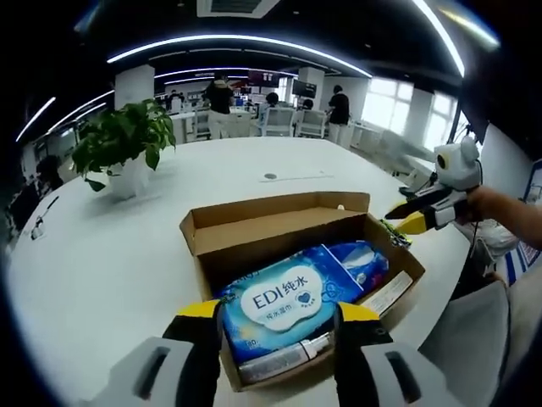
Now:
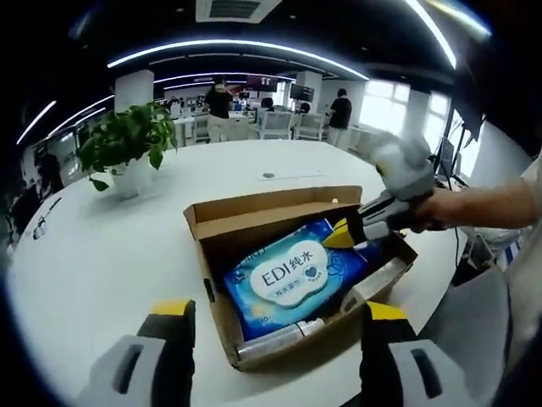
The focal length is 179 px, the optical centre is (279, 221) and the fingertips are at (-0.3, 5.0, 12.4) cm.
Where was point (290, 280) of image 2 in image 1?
[282, 304]
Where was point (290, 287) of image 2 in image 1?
[281, 312]
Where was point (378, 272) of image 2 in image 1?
[384, 290]
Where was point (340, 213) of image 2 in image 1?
[344, 227]
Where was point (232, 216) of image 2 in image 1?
[233, 222]
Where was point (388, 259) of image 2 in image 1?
[394, 274]
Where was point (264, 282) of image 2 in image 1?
[255, 305]
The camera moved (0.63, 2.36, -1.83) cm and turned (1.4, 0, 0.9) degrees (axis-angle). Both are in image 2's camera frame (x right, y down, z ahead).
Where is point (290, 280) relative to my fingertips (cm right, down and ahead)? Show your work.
Same point in image 1: (282, 304)
Lens distortion: too large to triangulate
Depth: about 21.8 cm
Right of the camera: about 1.4 cm
Down from the camera: about 7.5 cm
From the fingertips = (right, down, depth) - fingertips = (1.4, 7.5, 21.8) - (-0.3, 5.0, 12.4) = (1.7, 2.5, 9.4) cm
Would closing now pinch that exact spot? no
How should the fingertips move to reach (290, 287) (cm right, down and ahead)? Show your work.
Same point in image 1: (281, 312)
Lens distortion: too large to triangulate
Depth: about 21.3 cm
Right of the camera: about 1.3 cm
Down from the camera: about 8.3 cm
From the fingertips = (right, down, depth) - fingertips = (1.3, 8.3, 21.3) - (-0.3, 5.0, 12.4) = (1.6, 3.3, 8.9) cm
Would closing now pinch that exact spot? no
